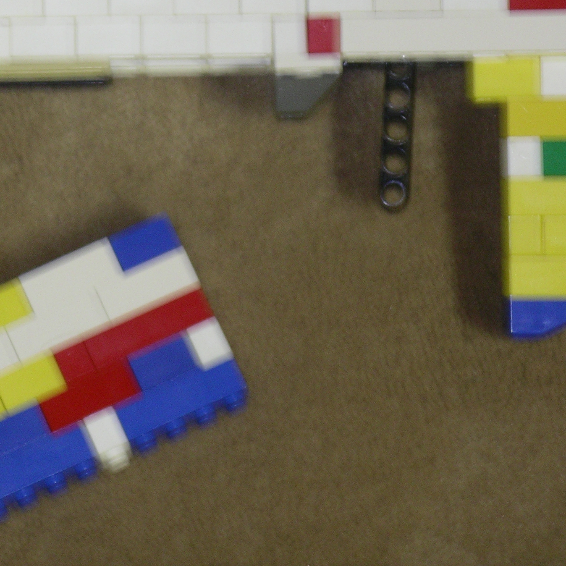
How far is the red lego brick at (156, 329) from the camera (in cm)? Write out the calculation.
Opposite edges: (90, 355), (207, 301)
Real size ≈ 3.2 cm
Size in the image = √((207 − 90)² + (355 − 301)²) = 129 px
Focal length ≈ 4880 px
Distance = focal length × real size / size in the image = 4880 × 3.2 / 129 = 121.1 cm
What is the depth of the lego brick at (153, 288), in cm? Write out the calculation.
Opposite edges: (102, 305), (192, 266)
Real size ≈ 2.4 cm
Size in the image = √((192 − 102)² + (305 − 266)²) = 98 px
Distance = focal length × real size / size in the image = 4880 × 2.4 / 98 = 119.5 cm
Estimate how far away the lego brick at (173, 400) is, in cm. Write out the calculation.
Opposite edges: (124, 431), (242, 375)
Real size ≈ 3.2 cm
Size in the image = √((242 − 124)² + (431 − 375)²) = 131 px
Distance = focal length × real size / size in the image = 4880 × 3.2 / 131 = 119.2 cm
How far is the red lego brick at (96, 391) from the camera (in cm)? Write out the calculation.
Opposite edges: (43, 415), (133, 374)
Real size ≈ 2.5 cm
Size in the image = √((133 − 43)² + (415 − 374)²) = 99 px
Distance = focal length × real size / size in the image = 4880 × 2.5 / 99 = 123.2 cm
